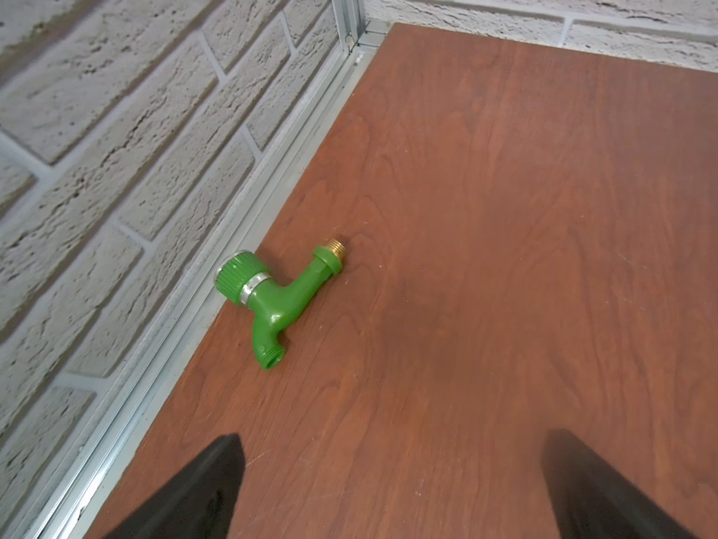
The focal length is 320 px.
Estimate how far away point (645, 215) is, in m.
0.290
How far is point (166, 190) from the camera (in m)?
0.291
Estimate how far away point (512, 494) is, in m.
0.207
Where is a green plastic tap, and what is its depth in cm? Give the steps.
Position in the image: (245, 282)
Edge pixels: (231, 257), (304, 307)
Size in the image = √((304 - 231)² + (307 - 257)²) = 88 px
Real size ≈ 7.0 cm
Depth = focal length · real size / size in the image = 320 · 7.0 / 88 = 25.5 cm
